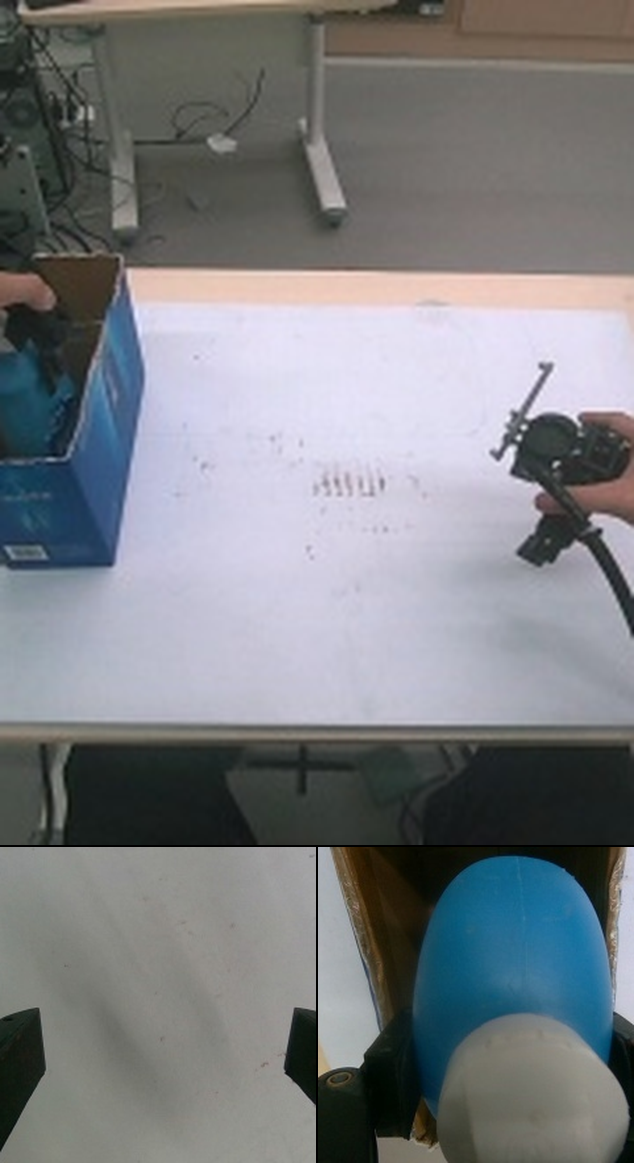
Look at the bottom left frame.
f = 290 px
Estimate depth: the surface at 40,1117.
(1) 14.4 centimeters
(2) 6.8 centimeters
1
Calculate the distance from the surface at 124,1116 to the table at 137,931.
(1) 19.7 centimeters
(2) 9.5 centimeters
2
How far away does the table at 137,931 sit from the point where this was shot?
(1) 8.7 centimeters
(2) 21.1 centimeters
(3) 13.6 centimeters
3
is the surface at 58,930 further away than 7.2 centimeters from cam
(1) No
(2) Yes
2
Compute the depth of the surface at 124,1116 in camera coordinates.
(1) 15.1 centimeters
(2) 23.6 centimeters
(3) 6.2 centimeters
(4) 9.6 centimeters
1
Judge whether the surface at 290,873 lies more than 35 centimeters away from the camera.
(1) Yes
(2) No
2
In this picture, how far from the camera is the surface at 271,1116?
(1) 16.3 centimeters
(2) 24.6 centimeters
1
